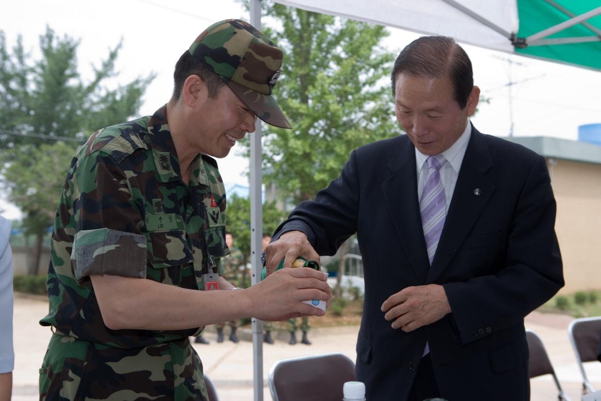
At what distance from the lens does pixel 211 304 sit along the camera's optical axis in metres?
1.33

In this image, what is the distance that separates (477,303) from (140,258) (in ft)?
2.98

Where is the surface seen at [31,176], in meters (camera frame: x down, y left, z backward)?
(-0.73, 8.16, -17.34)

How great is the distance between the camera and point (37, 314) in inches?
640

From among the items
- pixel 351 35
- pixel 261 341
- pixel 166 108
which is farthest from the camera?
pixel 351 35

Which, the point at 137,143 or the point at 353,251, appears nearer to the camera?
the point at 137,143

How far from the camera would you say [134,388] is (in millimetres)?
1429

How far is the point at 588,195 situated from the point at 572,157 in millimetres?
1745

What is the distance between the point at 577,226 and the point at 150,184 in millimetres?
18440

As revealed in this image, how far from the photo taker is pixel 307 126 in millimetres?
12594

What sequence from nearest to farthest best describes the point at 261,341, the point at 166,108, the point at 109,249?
the point at 109,249
the point at 166,108
the point at 261,341

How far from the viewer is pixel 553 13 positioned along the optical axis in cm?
321

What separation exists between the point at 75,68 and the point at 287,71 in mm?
9542

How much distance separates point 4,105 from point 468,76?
66.4 feet

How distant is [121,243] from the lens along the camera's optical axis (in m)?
1.27

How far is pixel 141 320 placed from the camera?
1280 millimetres

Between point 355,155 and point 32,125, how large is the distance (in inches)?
763

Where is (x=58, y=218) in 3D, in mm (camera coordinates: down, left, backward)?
(44, 596, -1409)

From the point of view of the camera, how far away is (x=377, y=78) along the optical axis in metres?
13.1

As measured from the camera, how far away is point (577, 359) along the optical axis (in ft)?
11.5

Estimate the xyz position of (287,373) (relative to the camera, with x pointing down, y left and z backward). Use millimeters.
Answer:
(752, 56, -2494)

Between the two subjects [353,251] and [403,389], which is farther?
[353,251]

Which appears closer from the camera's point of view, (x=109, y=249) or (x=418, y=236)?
(x=109, y=249)
